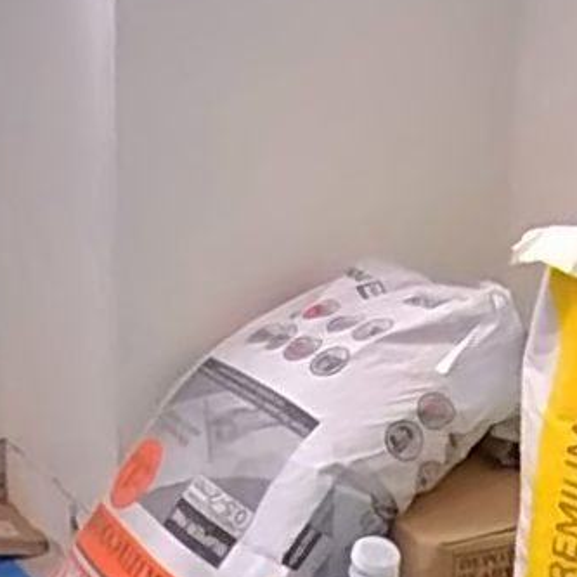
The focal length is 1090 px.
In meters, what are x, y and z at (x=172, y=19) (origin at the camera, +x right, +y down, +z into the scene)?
(-0.079, -0.181, 0.766)

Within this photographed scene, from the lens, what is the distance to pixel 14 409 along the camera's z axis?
1.279 meters

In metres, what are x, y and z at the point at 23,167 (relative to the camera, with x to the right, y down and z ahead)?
(-0.213, -0.096, 0.893)

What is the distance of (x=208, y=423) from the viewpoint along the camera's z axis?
923 mm

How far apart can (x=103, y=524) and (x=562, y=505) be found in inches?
16.61

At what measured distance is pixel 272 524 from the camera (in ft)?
2.719

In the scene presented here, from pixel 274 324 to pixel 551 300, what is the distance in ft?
1.029

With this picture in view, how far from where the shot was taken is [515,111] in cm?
108.7

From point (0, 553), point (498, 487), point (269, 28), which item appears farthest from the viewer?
point (0, 553)

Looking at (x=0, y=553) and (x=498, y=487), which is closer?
(x=498, y=487)

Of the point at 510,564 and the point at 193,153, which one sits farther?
the point at 193,153

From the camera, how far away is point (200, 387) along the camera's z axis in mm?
978

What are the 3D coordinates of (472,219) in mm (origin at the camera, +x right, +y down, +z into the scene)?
(201, -75, 1208)

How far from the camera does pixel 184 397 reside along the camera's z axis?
99.2cm

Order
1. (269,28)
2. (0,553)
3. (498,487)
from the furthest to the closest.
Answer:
(0,553), (498,487), (269,28)

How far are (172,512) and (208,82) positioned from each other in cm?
33.9

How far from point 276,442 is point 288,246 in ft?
1.141

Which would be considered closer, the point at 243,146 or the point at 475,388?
the point at 475,388

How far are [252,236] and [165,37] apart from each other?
36.4 cm

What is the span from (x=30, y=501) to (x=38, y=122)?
24.21 inches

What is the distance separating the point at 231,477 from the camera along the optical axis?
86.7 cm

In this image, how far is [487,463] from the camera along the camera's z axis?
93.6 cm

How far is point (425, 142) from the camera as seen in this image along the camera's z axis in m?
1.071
